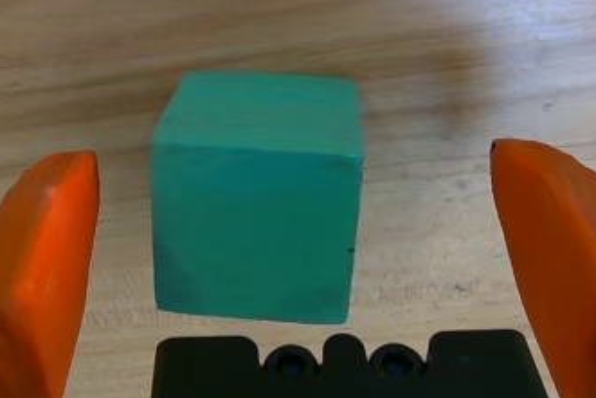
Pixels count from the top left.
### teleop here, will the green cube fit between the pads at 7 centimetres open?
Yes.

